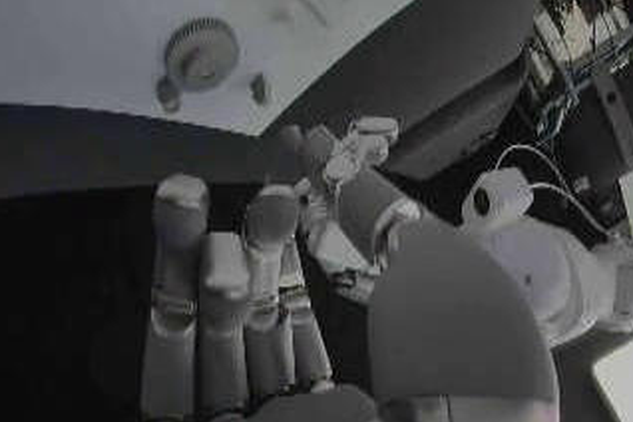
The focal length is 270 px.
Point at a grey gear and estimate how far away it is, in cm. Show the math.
Location: (198, 54)
Edge pixels: (202, 18), (202, 92)
Apparent span = 92 − 18 = 74 px
Physical span ≈ 4.9 cm
Depth = focal length × physical span / apparent span = 270 × 4.9 / 74 = 17.9 cm
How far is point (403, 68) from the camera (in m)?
0.375
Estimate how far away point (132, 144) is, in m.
0.227
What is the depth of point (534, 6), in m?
0.322
